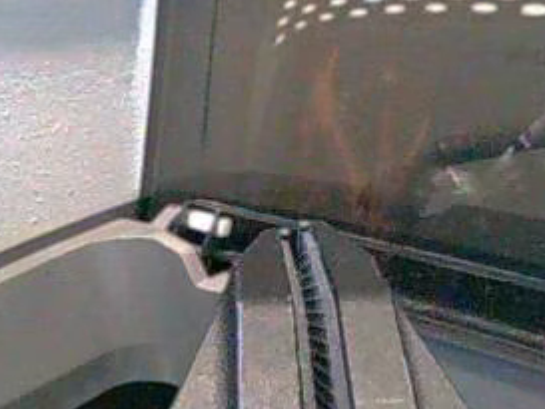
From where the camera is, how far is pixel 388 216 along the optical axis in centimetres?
41.3

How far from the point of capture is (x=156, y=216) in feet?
1.534

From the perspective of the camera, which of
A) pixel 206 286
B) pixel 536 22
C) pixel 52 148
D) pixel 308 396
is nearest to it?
pixel 308 396

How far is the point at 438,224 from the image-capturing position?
1.309 feet

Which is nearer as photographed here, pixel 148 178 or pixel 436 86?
pixel 436 86

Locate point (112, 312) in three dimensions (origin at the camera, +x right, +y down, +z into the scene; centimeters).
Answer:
(-8.6, 5.7, 43.1)

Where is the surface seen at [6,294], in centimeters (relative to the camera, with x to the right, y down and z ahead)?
(-13.0, 4.4, 38.9)

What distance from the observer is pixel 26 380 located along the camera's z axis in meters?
0.401

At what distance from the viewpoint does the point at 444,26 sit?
0.372 metres

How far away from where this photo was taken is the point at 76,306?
0.419m

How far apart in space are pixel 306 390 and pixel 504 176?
0.314 meters

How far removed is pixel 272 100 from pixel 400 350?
354 mm

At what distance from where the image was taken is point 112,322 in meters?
0.432

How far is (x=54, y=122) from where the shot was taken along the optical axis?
59.1cm

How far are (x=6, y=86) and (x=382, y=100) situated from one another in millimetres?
286

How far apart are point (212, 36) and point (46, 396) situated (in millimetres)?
211

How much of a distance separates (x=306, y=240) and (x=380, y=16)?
0.306 meters

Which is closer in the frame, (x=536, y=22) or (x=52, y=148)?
(x=536, y=22)

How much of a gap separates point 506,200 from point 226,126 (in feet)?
0.509

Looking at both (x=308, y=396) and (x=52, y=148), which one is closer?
(x=308, y=396)

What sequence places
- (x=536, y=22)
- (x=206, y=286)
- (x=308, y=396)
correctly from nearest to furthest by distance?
(x=308, y=396) → (x=536, y=22) → (x=206, y=286)

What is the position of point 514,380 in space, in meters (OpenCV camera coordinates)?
(0.103, 0.075, 0.358)

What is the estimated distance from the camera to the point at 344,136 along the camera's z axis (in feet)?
1.358
